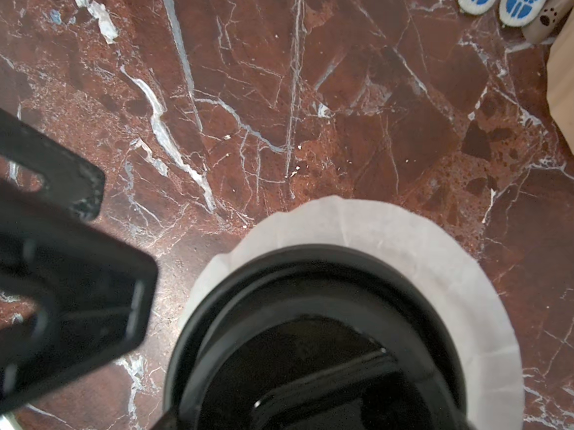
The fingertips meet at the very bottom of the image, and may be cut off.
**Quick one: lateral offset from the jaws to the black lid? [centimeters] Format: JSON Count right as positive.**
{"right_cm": 0.1}

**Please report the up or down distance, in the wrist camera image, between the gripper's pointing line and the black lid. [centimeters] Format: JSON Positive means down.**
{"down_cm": -1.8}

